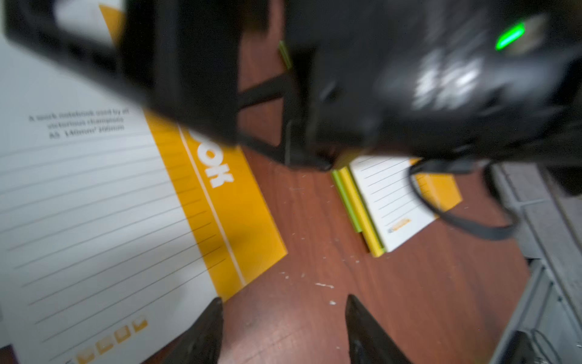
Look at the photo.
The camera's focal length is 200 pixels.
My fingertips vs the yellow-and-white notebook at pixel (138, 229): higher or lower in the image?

Lower

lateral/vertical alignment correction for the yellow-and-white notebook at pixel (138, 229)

Left: 3.6 inches, then up: 0.4 inches

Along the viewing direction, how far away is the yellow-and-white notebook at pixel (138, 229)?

5.0 inches

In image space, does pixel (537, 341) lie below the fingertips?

Yes

